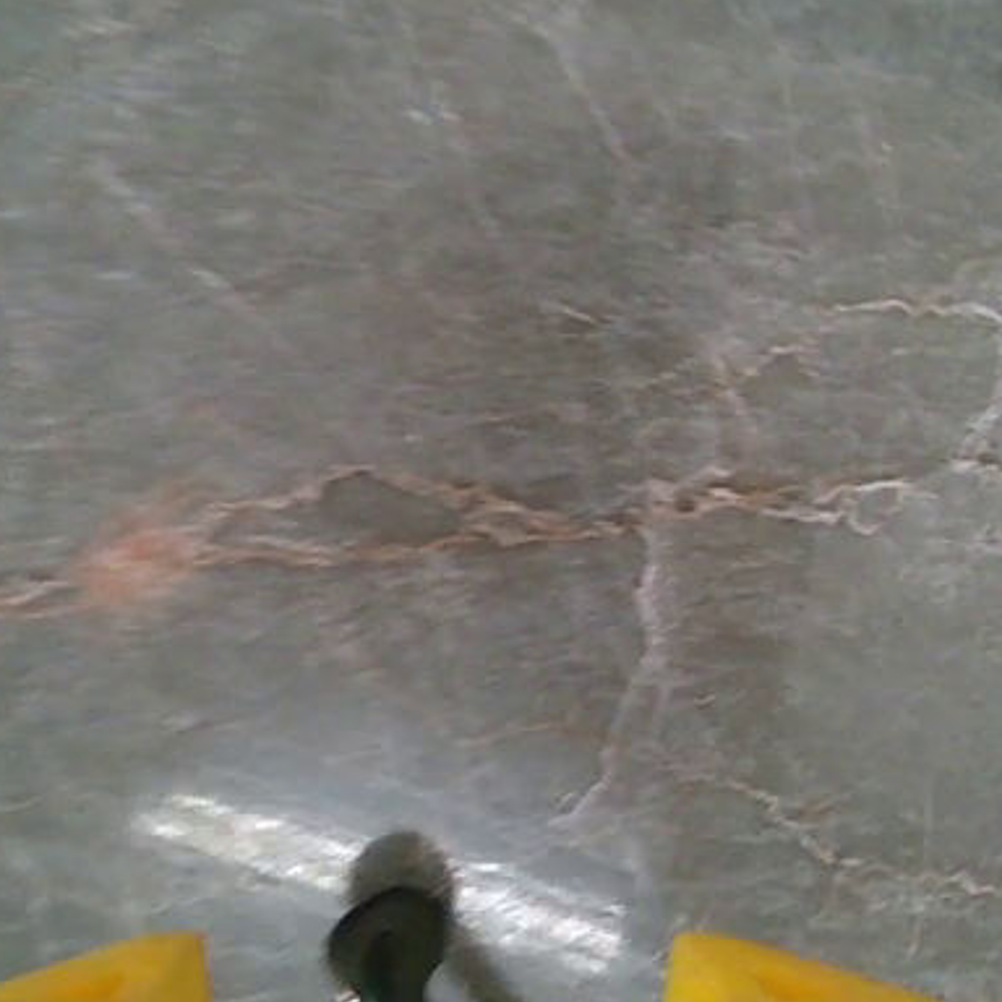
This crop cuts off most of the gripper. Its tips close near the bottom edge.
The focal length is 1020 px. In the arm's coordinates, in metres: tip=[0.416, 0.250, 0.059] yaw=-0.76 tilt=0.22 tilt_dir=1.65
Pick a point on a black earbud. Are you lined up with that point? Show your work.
Black earbud: at (418, 982)
Where the gripper would land: (484, 795)
Offset right in the picture ~ -0.008 m
Offset up in the picture ~ -0.027 m
Picture right, in the arm's axes = (cos(yaw), sin(yaw)) = (cos(-0.76), sin(-0.76)) = (0.725, -0.689)
Picture up, in the arm's axes = (-sin(yaw), cos(yaw)) = (0.689, 0.725)
Move = offset right * picture right + offset up * picture up = -0.008 * (0.725, -0.689) + (-0.027) * (0.689, 0.725) = (-0.024, -0.014) m
Target = tip + move = (0.416, 0.250) + (-0.024, -0.014) = (0.392, 0.236) m
Length of the move = sqrt((-0.024)**2 + (-0.014)**2) = 0.028 m
Lined up (within 0.02 m)? 0.028 >= 0.02, so no
